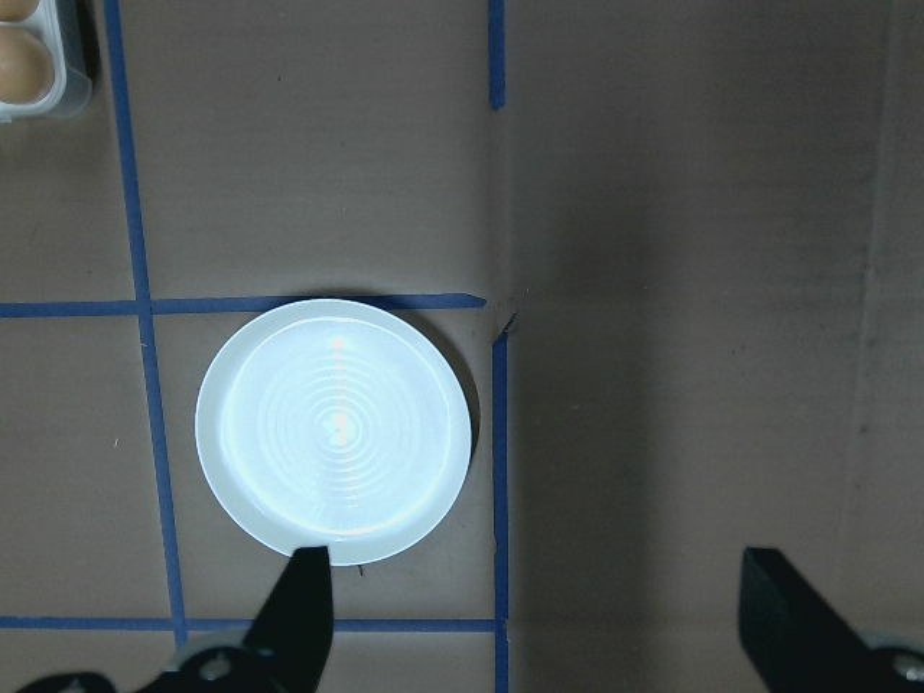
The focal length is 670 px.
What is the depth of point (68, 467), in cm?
46.9
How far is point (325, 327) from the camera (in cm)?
43.2
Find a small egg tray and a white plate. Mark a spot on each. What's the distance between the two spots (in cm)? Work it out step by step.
Small egg tray: at (52, 25), depth ≈ 38.6 cm
White plate: at (335, 426), depth ≈ 44.9 cm
Gap across the image ≈ 28.5 cm
Depth gap = 44.9 − 38.6 = 6.3 cm
Straight-line distance = √(gap across the image² + depth gap²) = √(28.5² + 6.3²) = 29.2 cm
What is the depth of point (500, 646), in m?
0.480
